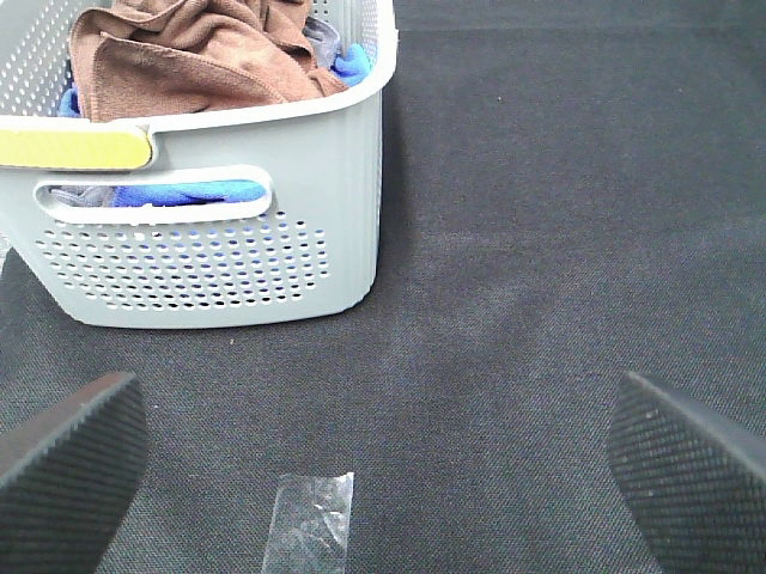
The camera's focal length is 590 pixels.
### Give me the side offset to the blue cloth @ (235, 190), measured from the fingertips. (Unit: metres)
Something like 0.080m to the left.

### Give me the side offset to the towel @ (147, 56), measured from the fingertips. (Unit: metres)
Something like 0.160m to the left.

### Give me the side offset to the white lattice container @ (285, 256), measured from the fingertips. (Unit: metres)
Something like 0.055m to the left.

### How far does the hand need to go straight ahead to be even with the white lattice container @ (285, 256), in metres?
Close to 0.242m.

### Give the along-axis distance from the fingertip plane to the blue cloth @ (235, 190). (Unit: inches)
9.1in in the pointing direction.

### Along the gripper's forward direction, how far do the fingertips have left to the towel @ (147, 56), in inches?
Still 13.7in.

